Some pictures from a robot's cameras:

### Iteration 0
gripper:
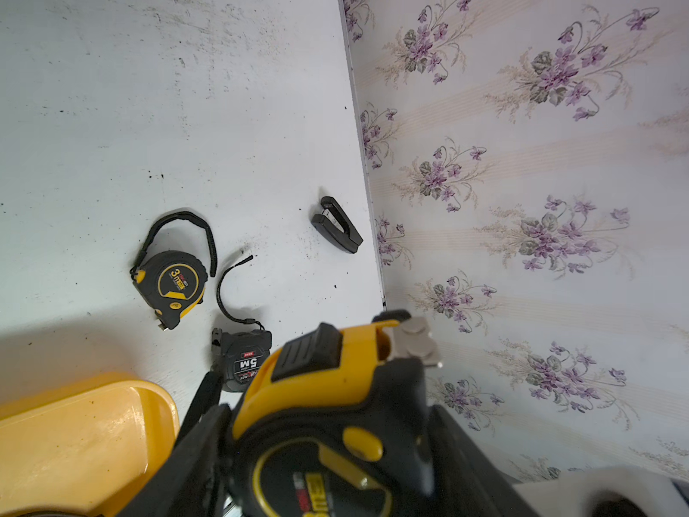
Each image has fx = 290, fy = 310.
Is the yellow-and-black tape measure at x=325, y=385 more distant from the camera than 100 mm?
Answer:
Nope.
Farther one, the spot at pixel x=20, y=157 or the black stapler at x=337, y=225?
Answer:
The black stapler at x=337, y=225.
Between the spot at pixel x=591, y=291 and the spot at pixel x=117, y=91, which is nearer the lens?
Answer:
The spot at pixel x=117, y=91.
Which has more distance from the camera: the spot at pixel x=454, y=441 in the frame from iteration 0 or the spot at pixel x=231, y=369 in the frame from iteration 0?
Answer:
The spot at pixel x=231, y=369 in the frame from iteration 0.

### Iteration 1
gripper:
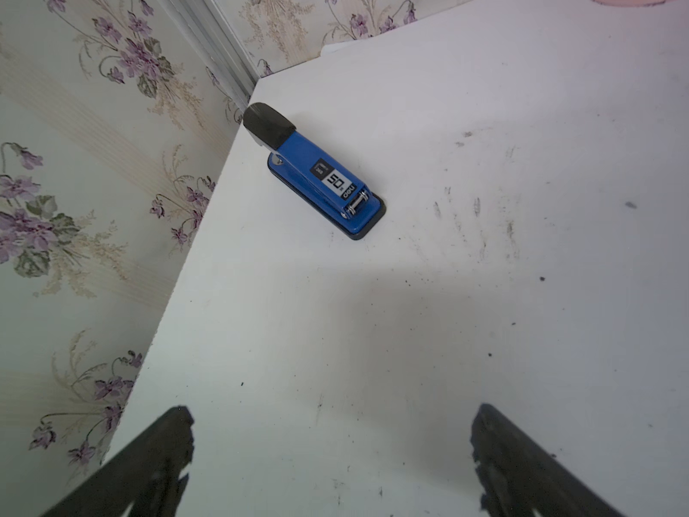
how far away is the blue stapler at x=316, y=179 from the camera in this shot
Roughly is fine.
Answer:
209 mm.
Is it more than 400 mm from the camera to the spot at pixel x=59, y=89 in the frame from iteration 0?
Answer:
Nope.
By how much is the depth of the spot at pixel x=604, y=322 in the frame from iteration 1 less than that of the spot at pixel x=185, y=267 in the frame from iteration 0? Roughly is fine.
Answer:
150 mm.
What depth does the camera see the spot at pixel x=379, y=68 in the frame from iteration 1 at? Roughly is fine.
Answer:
306 mm.
